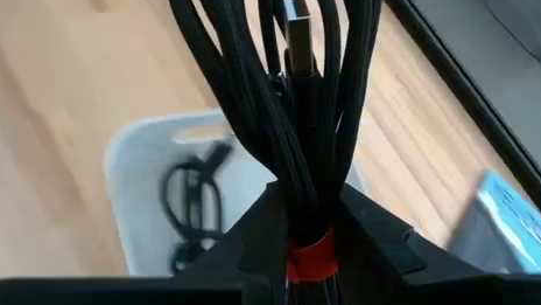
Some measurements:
Looking at this photo, what's the depth of point 308,203, in cm?

9 cm

Looking at this photo, what's the depth of point 308,43, in cm?

10 cm

Looking at this photo, what's the depth of point 352,304, in cm?

8 cm

Looking at this photo, what's the depth of point 491,255, in cm?

36 cm

Looking at this photo, what's the depth of point 367,25, in cm?

9 cm

Looking at this photo, what's the depth of point 12,230, in cm?

22 cm

